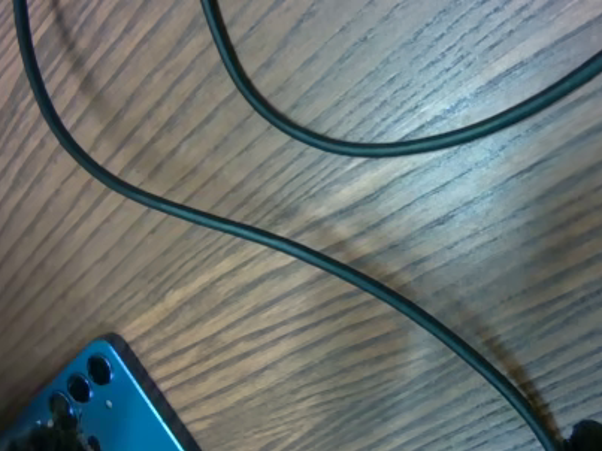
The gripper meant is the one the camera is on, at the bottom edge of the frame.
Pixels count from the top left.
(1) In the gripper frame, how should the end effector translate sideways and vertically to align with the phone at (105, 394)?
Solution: left 10.2 cm, then down 6.9 cm
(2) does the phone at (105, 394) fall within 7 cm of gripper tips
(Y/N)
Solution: N
